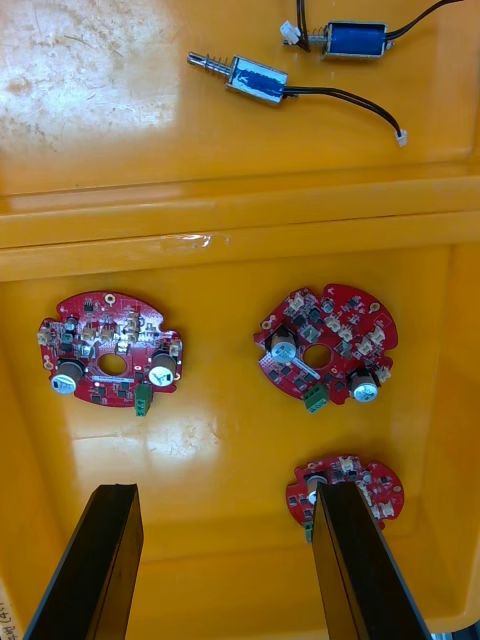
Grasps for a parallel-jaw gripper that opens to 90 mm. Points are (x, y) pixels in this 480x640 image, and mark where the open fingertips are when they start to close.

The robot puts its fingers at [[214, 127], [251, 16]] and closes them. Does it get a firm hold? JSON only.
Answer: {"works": true}

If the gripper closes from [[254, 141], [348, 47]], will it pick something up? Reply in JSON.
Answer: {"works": false, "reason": "blocked"}

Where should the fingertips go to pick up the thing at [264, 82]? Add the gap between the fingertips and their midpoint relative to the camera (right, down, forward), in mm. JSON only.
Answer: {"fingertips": [[257, 132], [300, 53]], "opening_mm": 45, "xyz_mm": [26, -118, 213]}

